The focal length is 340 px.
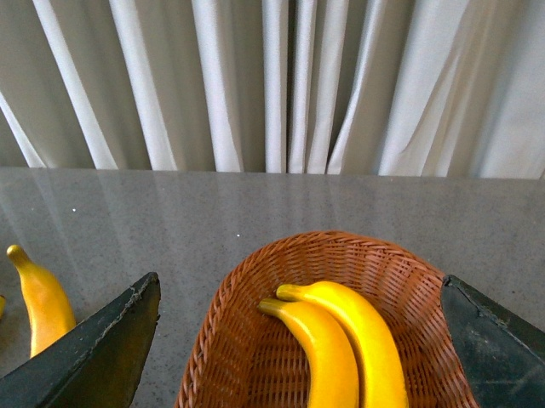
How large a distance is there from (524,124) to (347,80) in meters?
0.304

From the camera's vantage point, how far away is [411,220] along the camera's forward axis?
52.4 centimetres

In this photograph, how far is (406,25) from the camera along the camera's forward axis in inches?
20.09

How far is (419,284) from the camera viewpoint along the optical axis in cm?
34.3

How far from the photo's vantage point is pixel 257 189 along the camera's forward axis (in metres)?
0.614

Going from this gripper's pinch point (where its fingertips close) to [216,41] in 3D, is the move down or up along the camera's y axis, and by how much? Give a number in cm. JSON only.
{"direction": "up", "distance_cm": 28.2}

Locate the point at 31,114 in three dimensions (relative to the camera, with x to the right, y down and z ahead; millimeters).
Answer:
(-461, -180, 643)

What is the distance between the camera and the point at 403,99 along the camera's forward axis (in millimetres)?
549

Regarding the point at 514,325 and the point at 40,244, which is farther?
the point at 40,244

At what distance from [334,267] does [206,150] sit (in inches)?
15.87

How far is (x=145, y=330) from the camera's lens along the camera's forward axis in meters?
0.088

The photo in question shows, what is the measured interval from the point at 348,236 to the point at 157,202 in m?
0.347

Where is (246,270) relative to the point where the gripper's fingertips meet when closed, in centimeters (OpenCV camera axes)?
(-3.4, 4.1, 24.5)

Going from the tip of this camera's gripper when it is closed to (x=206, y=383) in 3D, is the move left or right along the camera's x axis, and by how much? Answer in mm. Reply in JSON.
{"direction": "left", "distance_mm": 58}

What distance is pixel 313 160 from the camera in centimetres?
63.4

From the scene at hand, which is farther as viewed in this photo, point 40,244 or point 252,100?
point 252,100

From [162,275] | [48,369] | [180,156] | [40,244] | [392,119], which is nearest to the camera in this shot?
[48,369]

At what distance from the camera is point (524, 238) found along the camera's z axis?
481 millimetres

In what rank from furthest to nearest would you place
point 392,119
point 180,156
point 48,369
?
point 180,156, point 392,119, point 48,369

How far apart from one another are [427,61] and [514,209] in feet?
0.910

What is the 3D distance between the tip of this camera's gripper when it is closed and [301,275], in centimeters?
29.1

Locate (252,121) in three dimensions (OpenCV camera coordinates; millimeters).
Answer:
(-38, -164, 637)

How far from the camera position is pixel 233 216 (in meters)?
0.542

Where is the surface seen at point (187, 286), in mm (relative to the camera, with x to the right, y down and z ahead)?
(-104, 97, 416)

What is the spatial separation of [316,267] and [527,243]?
0.320 metres

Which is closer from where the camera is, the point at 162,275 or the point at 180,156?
the point at 162,275

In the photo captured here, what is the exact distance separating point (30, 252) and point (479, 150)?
2.482 feet
